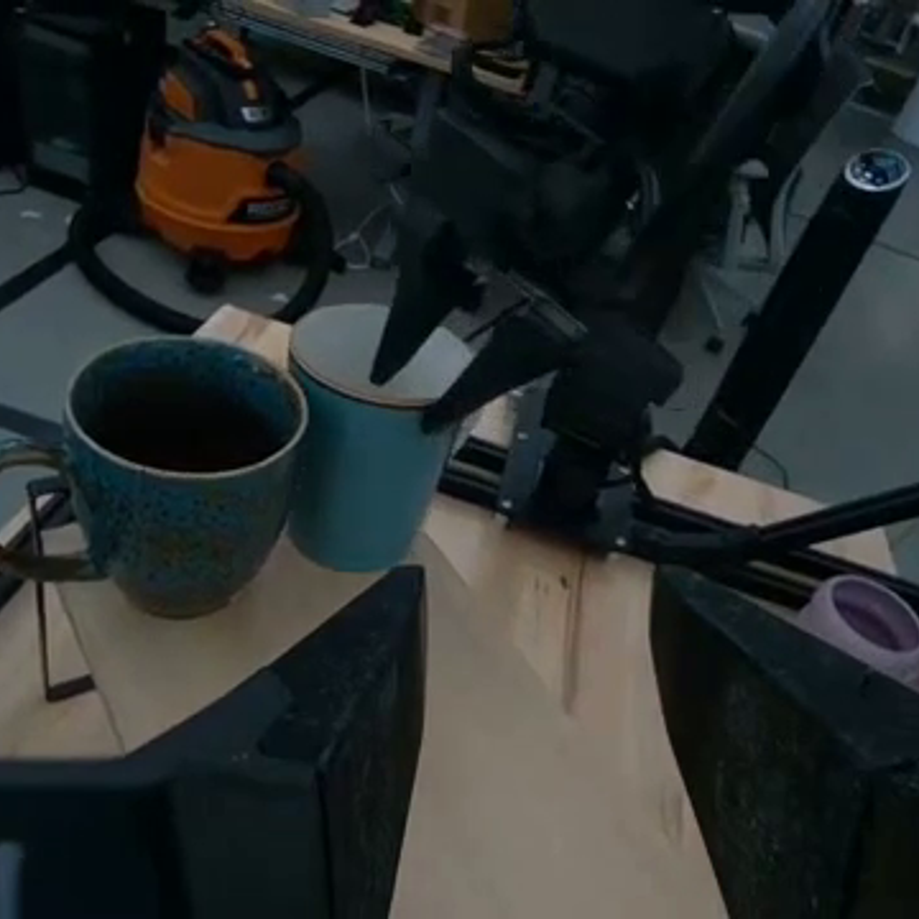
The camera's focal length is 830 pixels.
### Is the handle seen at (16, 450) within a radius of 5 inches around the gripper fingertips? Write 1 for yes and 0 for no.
0

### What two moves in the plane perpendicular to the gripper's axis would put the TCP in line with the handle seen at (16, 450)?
left by 7.5 inches; down by 1.9 inches

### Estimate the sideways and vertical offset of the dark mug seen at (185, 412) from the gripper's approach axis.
left by 6.0 inches; down by 2.2 inches

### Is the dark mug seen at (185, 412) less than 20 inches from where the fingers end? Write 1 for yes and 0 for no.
1

